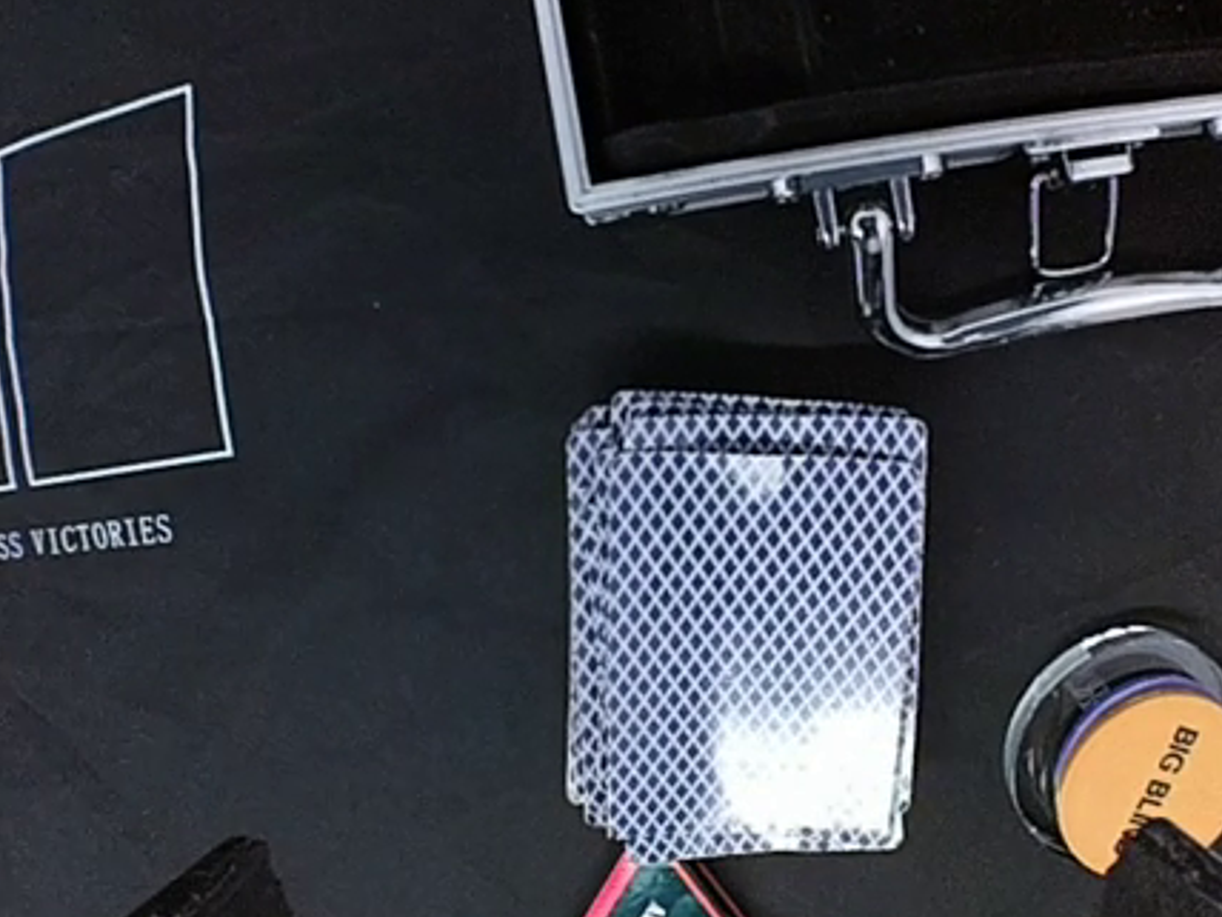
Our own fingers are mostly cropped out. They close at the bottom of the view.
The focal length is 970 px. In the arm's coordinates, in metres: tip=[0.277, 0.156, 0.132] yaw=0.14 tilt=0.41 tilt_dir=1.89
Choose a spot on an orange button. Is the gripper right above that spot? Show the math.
Orange button: pixel (1172, 755)
Where the gripper would land: (731, 642)
Error right in the picture ≈ 0.100 m
Error up in the picture ≈ -0.035 m
Picture right, in the arm's axes = (cos(yaw), sin(yaw)) = (cos(0.14), sin(0.14)) = (0.990, 0.140)
Picture up, in the arm's axes = (-sin(yaw), cos(yaw)) = (-0.140, 0.990)
Move = error right · picture right + error up · picture up = 0.100 · (0.990, 0.140) + (-0.035) · (-0.140, 0.990) = (0.104, -0.021) m
Goal = tip + move = (0.277, 0.156) + (0.104, -0.021) = (0.381, 0.135) m
Length of the move = √(0.104² + (-0.021)²) = 0.106 m
Lined up (within 0.02 m)? 0.106 ≥ 0.02, so no
